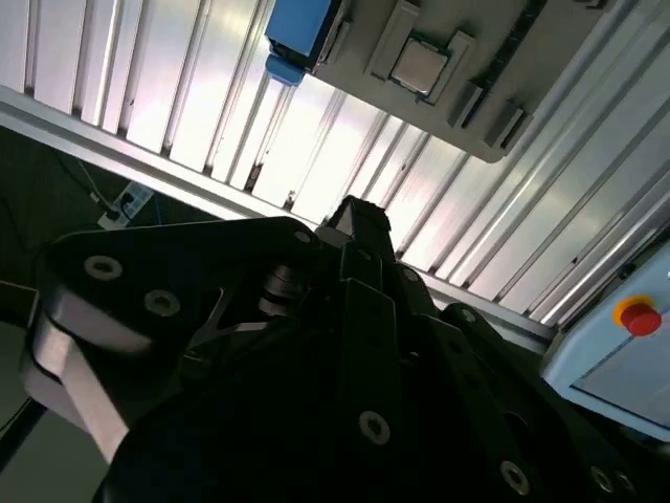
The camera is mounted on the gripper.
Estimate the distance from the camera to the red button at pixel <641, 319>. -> About 37.0 centimetres
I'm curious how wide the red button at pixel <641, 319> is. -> About 2.7 centimetres
